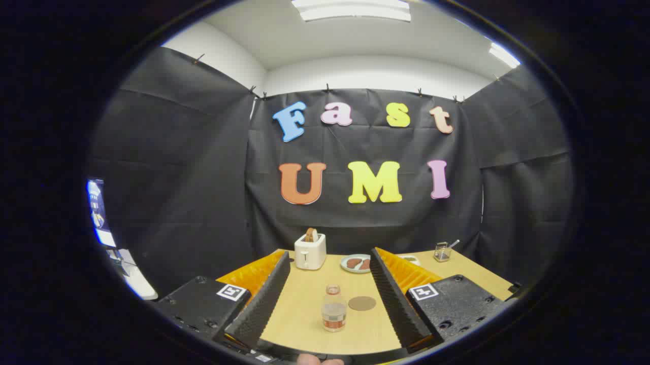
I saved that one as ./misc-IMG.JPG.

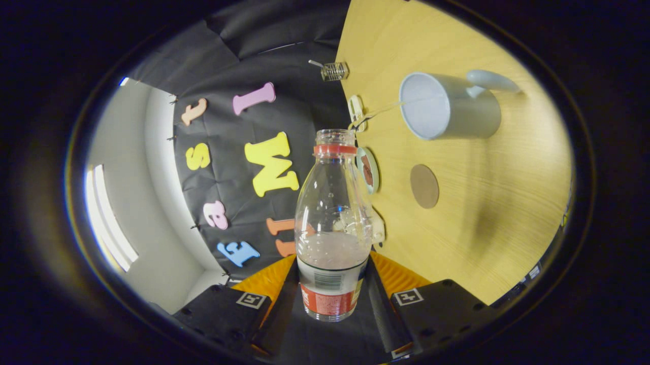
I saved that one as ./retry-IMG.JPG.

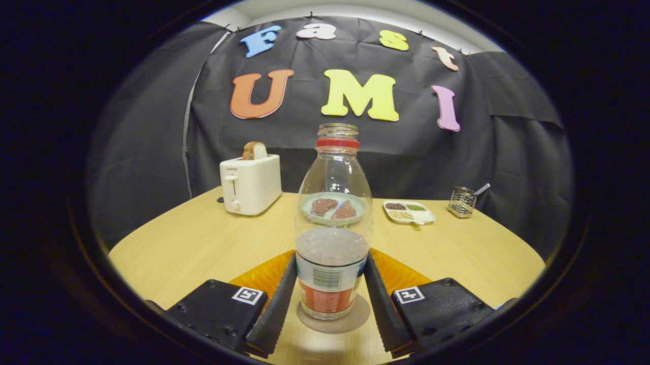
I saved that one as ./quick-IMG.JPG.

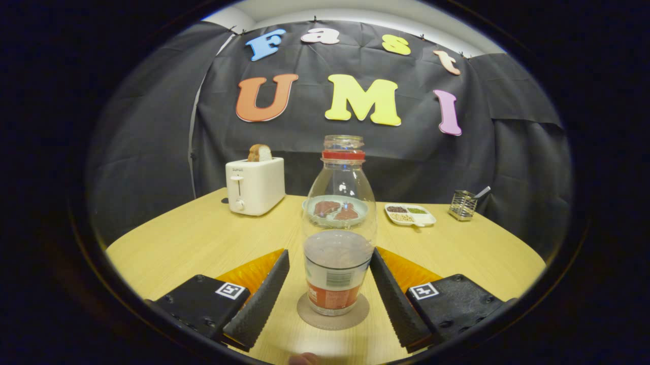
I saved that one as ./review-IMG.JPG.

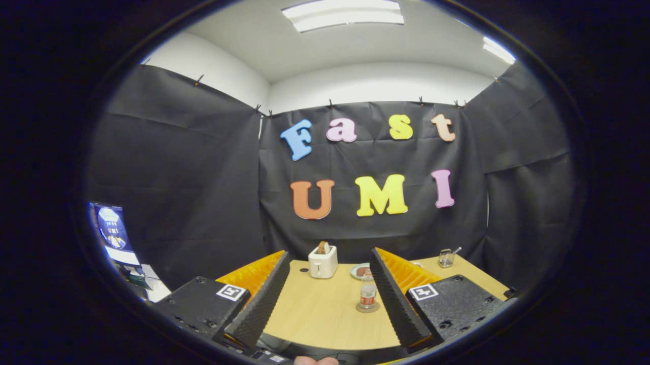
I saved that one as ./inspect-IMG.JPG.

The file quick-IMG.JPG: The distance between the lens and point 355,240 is 3.9 inches.
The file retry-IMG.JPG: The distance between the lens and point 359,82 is 17.8 inches.
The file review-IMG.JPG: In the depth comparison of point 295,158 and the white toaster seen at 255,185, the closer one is the white toaster seen at 255,185.
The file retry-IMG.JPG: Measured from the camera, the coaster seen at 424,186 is 11.7 inches away.
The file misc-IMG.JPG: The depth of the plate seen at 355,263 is 31.1 inches.
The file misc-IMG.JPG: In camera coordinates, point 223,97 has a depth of 31.7 inches.
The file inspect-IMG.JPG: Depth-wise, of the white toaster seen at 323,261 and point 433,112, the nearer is the white toaster seen at 323,261.
